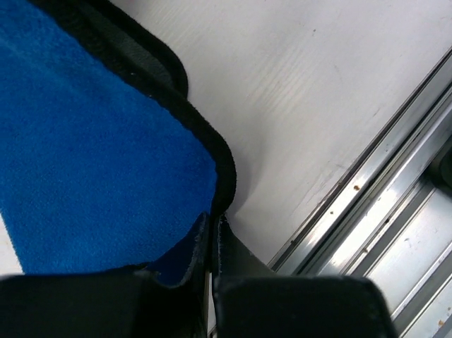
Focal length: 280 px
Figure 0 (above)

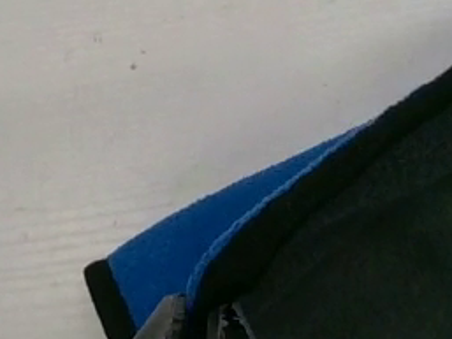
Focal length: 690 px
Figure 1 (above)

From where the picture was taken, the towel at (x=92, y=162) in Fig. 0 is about 157 mm away.
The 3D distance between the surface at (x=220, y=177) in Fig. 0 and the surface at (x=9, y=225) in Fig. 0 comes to 126 mm.
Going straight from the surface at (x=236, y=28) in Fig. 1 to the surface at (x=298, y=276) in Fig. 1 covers 92 mm.
